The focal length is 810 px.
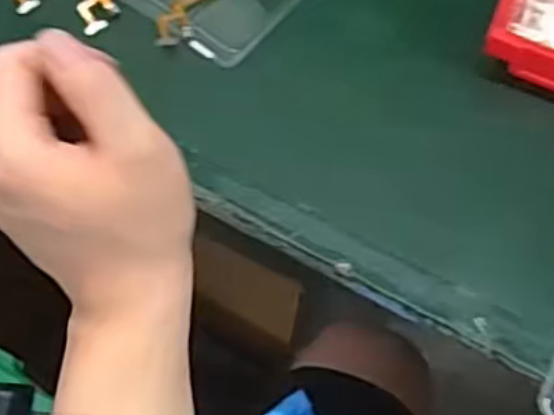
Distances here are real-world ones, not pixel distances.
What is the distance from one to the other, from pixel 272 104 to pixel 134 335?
0.21 metres

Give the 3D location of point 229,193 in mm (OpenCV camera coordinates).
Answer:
(-27, -8, 455)

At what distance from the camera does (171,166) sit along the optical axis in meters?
0.30

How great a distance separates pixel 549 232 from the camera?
43.4 centimetres

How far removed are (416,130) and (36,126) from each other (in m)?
0.24

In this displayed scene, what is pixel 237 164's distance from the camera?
464 mm

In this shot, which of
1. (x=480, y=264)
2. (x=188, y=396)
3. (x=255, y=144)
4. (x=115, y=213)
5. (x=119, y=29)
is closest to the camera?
(x=115, y=213)

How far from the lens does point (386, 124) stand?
467 mm

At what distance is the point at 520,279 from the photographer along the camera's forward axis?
42.3 centimetres

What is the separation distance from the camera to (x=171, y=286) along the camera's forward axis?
12.40 inches

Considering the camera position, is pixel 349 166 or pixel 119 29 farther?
pixel 119 29

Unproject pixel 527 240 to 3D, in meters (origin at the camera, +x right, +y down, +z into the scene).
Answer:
(0.133, 0.017, 0.431)

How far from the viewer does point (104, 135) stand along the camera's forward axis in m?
0.30

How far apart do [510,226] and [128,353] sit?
0.737 feet

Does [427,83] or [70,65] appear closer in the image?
[70,65]

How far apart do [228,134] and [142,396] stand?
0.20 meters

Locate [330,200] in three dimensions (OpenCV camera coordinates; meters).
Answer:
(0.030, -0.004, 0.450)

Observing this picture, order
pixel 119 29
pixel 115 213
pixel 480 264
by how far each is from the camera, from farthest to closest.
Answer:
pixel 119 29 → pixel 480 264 → pixel 115 213

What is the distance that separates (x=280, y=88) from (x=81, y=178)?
8.51 inches

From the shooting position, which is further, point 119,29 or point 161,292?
point 119,29

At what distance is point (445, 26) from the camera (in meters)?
0.49

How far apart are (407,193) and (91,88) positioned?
0.21 metres

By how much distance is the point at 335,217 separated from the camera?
446 millimetres
